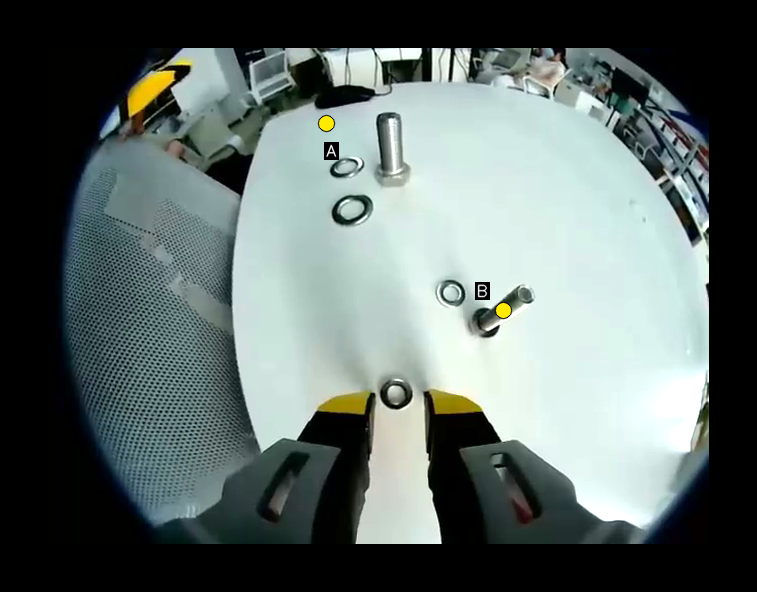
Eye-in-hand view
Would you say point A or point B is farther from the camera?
point A

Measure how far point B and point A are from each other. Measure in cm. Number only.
34.6

